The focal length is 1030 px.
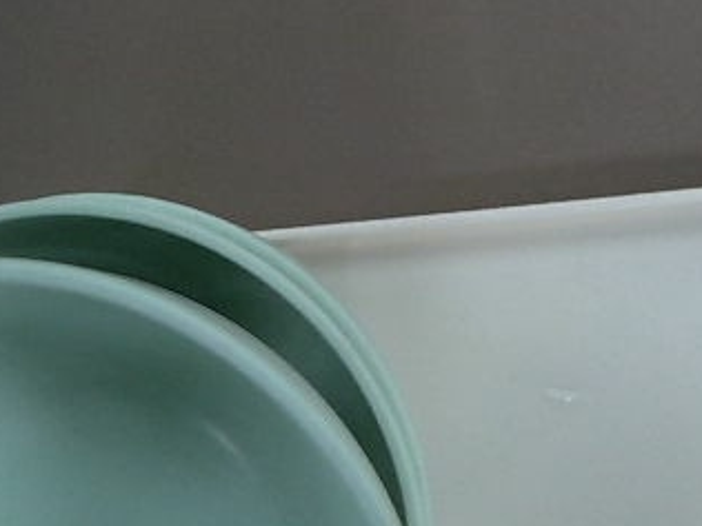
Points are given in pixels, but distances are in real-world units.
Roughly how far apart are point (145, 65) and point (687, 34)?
0.136m

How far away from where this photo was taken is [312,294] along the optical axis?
263 mm

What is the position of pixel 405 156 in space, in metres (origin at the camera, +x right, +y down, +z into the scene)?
(0.014, -0.027, 0.258)

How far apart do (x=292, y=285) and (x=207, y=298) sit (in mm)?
22

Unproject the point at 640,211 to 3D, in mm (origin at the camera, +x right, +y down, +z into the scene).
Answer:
(70, -12, 249)

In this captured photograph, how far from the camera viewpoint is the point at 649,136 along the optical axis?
24.8 cm

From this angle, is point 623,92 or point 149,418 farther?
point 623,92

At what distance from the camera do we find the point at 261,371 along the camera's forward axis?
0.694ft

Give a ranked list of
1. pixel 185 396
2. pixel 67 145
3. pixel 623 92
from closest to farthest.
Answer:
1. pixel 185 396
2. pixel 623 92
3. pixel 67 145

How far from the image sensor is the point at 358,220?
0.262m

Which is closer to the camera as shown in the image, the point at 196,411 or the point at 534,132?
the point at 196,411

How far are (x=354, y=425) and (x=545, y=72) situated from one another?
0.325ft

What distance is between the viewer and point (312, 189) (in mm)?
262

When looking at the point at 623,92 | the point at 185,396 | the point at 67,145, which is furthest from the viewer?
the point at 67,145

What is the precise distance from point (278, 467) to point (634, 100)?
12.1 cm

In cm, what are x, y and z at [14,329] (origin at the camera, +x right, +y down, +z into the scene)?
(-6.6, 1.3, 20.2)

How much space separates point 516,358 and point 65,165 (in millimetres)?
127

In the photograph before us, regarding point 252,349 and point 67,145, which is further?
point 67,145

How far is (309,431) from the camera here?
0.211 m

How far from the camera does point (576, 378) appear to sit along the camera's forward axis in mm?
257

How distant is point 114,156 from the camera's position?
269 mm

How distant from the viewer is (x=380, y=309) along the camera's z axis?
0.261 m

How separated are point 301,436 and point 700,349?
103 mm
